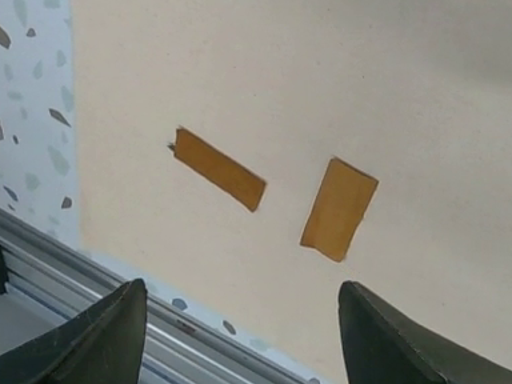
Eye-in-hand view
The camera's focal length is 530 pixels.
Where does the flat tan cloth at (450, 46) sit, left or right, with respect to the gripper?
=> Right.
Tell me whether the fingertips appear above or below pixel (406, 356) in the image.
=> Above.
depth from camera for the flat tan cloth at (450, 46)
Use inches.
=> 7.5 inches.
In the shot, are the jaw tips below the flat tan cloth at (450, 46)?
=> Yes.
